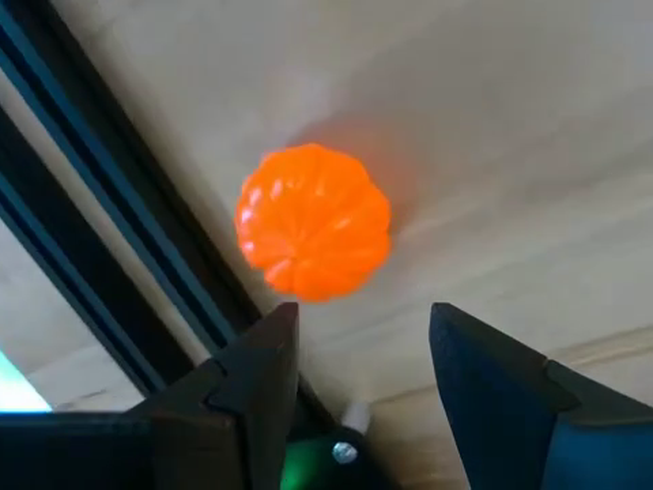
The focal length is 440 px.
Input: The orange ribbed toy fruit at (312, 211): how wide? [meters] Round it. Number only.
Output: 0.05
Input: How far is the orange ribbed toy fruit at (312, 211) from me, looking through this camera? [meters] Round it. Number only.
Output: 0.13
